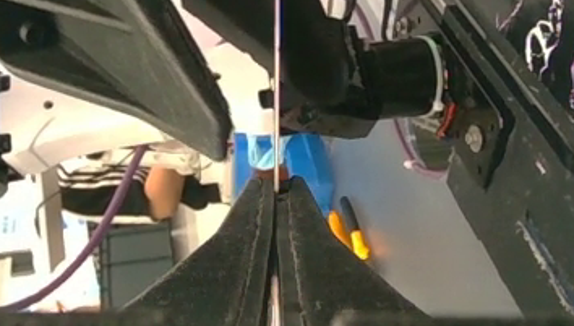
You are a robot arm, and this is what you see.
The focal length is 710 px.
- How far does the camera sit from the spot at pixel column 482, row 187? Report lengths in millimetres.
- around 518 millimetres
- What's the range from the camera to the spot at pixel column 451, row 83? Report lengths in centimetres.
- around 53.5 centimetres
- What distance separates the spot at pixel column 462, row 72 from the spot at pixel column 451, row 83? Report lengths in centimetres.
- around 1.8 centimetres
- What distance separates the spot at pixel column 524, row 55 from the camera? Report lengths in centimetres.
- around 44.0 centimetres
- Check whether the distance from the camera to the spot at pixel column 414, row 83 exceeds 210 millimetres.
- yep
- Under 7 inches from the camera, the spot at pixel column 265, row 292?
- yep
